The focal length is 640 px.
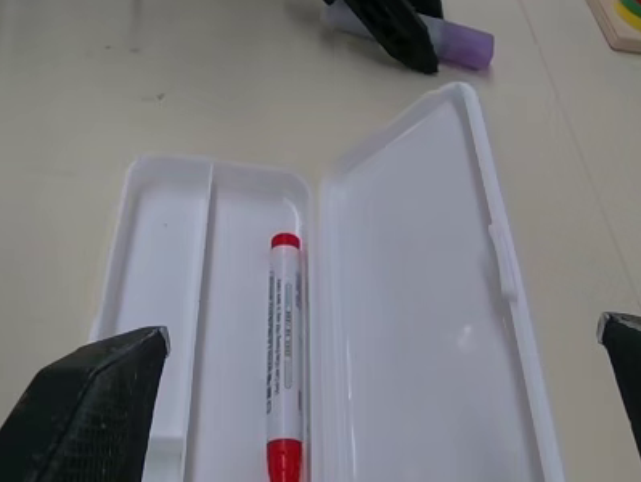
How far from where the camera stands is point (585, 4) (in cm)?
51.3

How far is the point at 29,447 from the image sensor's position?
6.3 centimetres

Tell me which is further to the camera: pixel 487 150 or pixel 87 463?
pixel 487 150

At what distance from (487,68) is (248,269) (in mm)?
238

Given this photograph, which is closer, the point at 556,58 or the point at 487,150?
the point at 487,150

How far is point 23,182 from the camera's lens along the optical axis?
0.993ft

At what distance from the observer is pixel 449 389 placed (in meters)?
0.208

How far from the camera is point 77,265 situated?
0.925 feet

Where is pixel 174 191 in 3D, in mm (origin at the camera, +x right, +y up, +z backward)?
(-71, 24, -313)

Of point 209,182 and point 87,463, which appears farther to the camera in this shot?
point 209,182

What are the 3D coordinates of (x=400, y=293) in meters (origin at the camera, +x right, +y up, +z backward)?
(0.031, -0.020, -0.244)

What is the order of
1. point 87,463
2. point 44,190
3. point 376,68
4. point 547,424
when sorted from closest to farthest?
point 87,463, point 547,424, point 44,190, point 376,68

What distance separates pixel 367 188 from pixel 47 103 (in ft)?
0.587

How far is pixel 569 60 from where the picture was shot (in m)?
0.462

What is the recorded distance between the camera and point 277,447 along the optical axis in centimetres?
23.7

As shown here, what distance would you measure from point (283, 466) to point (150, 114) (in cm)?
20.5

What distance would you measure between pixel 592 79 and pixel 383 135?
0.243 metres

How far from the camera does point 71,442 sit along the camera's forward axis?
6.5cm

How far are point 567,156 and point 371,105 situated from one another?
0.424ft

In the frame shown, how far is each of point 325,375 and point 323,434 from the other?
0.025m

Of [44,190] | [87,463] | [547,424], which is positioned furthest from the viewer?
[44,190]

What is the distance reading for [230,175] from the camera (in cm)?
32.3

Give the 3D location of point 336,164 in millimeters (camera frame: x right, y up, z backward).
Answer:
(8, 36, -306)
